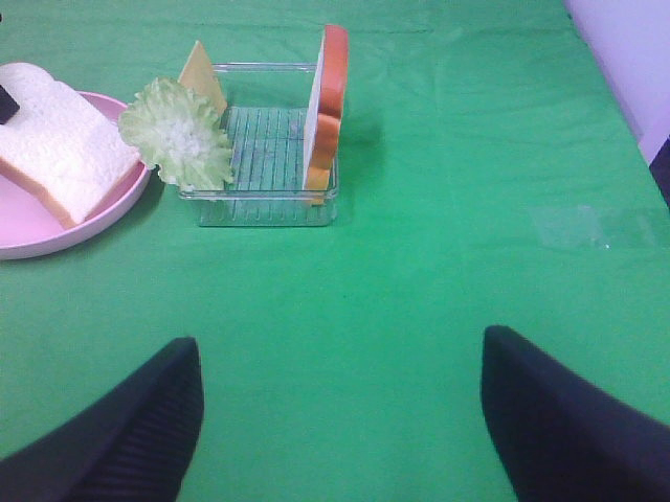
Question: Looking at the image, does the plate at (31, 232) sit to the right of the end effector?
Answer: no

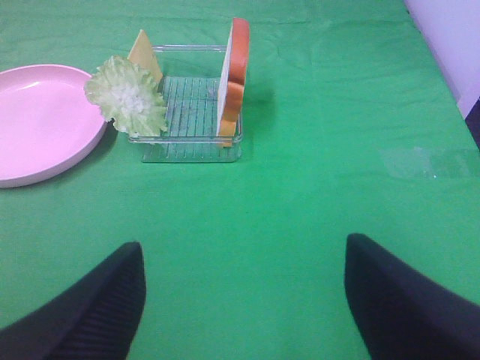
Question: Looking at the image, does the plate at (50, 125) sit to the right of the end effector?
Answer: no

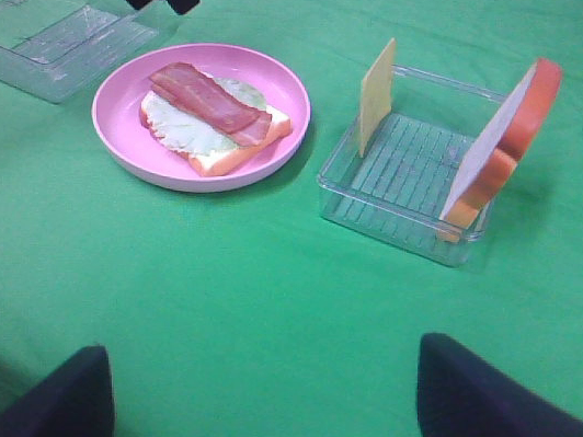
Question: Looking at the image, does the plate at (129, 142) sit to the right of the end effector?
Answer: no

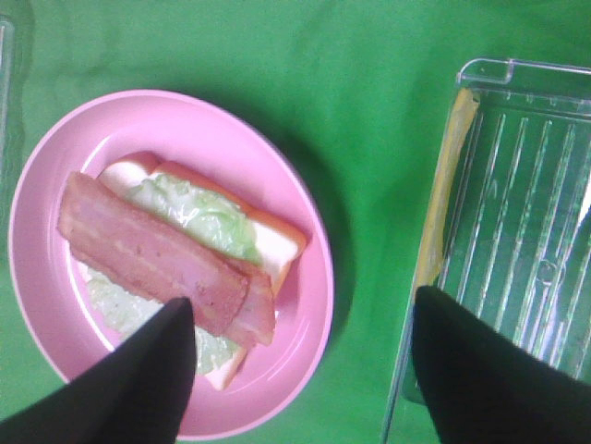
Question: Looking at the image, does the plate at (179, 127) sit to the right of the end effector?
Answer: no

